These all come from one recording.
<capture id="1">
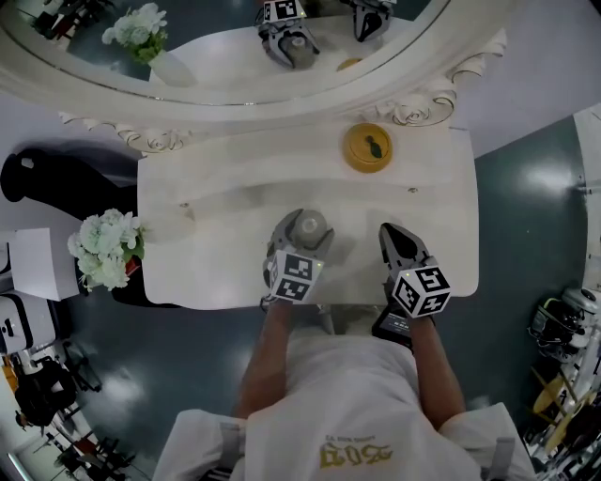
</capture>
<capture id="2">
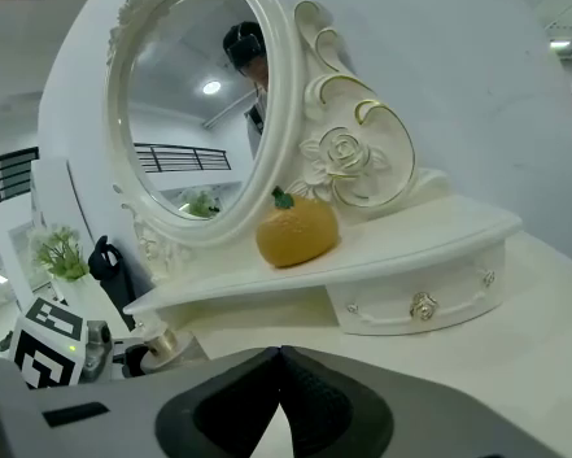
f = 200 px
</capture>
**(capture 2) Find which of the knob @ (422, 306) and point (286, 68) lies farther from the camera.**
point (286, 68)

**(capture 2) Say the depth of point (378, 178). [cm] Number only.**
23.6

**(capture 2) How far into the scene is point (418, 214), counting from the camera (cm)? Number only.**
20.1

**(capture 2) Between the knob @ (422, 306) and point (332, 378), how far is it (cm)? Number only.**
11.5

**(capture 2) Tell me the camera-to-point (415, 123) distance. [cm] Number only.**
21.9

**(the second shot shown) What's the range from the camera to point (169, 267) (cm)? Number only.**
45.5

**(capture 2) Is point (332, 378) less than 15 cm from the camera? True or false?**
true

